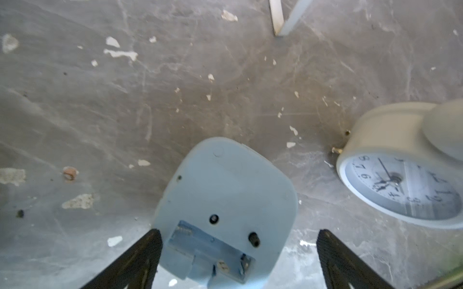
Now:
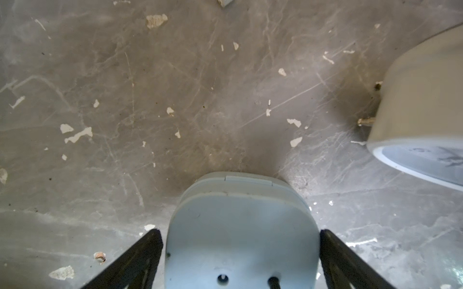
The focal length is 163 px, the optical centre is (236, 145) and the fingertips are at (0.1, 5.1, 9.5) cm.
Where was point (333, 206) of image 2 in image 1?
[301, 205]
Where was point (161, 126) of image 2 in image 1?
[198, 84]
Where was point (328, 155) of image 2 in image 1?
[308, 164]
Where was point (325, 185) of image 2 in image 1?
[300, 185]
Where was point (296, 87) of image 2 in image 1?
[302, 108]
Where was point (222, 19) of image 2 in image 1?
[271, 42]
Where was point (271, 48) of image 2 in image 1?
[295, 76]
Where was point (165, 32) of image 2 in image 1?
[232, 26]
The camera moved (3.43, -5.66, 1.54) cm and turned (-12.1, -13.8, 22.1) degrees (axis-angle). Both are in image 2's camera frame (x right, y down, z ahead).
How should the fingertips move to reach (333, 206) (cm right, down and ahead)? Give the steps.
In image 1: (301, 205)
Lens distortion: small
Without the rotation = (301, 205) rotated by (12.1, 13.8, -22.1) degrees = (362, 136)
Disparity in y = 136 − 206 = -70 px
Pixels from centre = 136 − 145 = -9 px
Depth = (focal length × move down − pixels from centre × move ahead) / disparity = (163 × (-5.66) − (-9) × 1.54) / (-70) = (-922.58 − (-13.86)) / (-70) = -908.72 / (-70) = 13.0 cm
Right of the camera ≈ 7.7 cm
Down from the camera ≈ 4.6 cm
Offset = (right, down, depth) − fingertips = (7.7, 4.6, 13.0) − (0.1, 5.1, 9.5) = (7.6, -0.5, 3.5) cm
If I closed now, would that point be between the fingertips? no
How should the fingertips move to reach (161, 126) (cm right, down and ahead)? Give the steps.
In image 1: (198, 84)
Lens distortion: small
Without the rotation = (198, 84) rotated by (12.1, 13.8, -22.1) degrees = (208, 59)
Disparity in y = 59 − 126 = -67 px
Pixels from centre = 59 − 145 = -86 px
Depth = (focal length × move down − pixels from centre × move ahead) / disparity = (163 × (-5.66) − (-86) × 1.54) / (-67) = (-922.58 − (-132.44)) / (-67) = -790.14 / (-67) = 11.8 cm
Right of the camera = (x − centre x) × depth / focal length = (161 − 236) × 11.8 / 163 = -5.4 cm
Down from the camera = (y − centre y) × depth / focal length = (126 − 145) × 11.8 / 163 = -1.4 cm
Offset = (right, down, depth) − fingertips = (-5.4, -1.4, 11.8) − (0.1, 5.1, 9.5) = (-5.5, -6.5, 2.3) cm
If I closed now, would that point be between the fingertips? no
